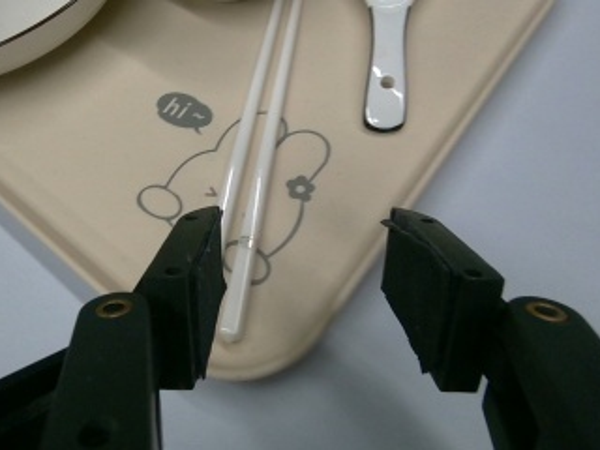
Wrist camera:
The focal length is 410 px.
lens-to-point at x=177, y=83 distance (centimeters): 19.8
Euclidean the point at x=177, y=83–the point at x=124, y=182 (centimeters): 6.0
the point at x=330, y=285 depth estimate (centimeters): 14.4
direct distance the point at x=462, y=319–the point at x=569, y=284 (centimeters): 9.1
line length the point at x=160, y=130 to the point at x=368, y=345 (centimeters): 13.0
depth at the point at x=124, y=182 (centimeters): 17.2
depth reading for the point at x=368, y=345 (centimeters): 13.9
